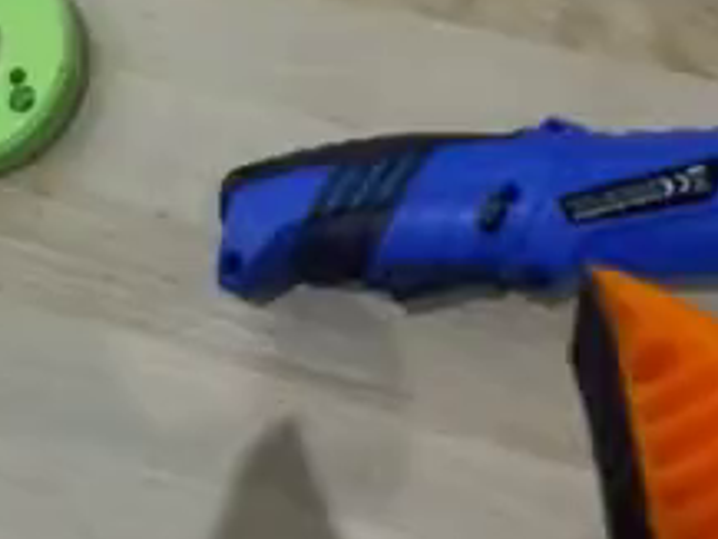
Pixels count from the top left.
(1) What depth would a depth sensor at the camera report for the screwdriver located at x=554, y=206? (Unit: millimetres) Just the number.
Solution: 370
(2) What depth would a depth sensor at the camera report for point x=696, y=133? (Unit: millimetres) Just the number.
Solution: 373
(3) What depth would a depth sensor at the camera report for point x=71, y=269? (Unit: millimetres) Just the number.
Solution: 418
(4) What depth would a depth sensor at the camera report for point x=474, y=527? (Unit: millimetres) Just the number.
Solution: 389
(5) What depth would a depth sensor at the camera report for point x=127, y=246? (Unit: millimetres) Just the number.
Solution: 418
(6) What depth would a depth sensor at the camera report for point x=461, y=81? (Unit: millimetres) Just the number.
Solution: 424
